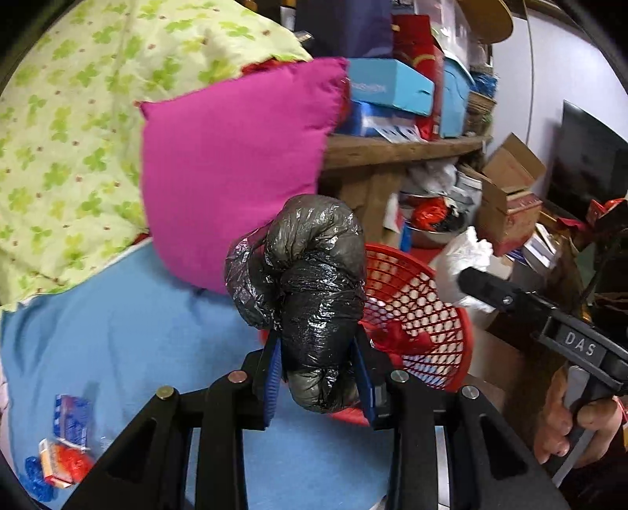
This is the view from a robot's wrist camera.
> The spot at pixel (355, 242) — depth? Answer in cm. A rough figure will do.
10 cm.
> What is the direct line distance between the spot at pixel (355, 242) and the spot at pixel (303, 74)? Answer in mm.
I get 207 mm.
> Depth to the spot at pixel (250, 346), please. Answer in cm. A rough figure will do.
Somewhere near 35 cm.
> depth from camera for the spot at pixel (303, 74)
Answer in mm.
It's 186 mm away.
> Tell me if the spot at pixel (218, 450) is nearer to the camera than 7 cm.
Yes
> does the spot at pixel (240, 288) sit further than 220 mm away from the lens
No
